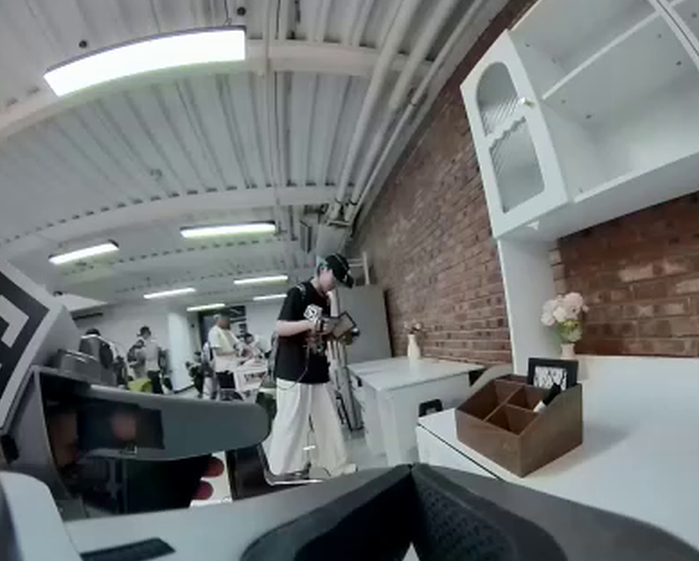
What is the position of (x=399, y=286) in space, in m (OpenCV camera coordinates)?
(0.480, 0.054, 2.602)

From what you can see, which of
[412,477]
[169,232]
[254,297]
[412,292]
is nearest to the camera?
[412,477]

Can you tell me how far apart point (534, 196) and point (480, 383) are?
2.932ft

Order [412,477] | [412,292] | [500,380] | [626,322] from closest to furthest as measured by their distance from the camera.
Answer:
[412,477], [500,380], [626,322], [412,292]

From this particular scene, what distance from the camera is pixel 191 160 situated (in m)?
2.785

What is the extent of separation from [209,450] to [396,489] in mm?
101

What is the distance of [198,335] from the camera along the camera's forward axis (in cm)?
478.0

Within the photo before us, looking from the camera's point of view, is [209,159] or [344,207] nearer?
[209,159]

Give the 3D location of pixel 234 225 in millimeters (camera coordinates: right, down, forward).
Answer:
(-1478, -719, 3541)

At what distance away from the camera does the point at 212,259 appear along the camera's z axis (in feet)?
15.720

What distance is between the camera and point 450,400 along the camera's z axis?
1208 millimetres

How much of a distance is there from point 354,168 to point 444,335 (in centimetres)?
199.9

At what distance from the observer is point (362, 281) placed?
11.944 ft

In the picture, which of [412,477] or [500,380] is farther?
[500,380]

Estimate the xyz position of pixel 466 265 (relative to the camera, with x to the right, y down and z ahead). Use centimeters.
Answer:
(67.2, -10.5, 149.5)

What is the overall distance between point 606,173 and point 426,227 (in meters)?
1.405

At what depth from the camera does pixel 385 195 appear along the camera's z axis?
112.19 inches

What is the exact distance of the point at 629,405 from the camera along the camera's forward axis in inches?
14.43

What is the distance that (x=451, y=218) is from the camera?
162.8 centimetres

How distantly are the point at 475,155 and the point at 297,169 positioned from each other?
2314mm

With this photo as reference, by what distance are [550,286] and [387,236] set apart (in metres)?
2.129

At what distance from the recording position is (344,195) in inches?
121.95

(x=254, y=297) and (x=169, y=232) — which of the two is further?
(x=254, y=297)
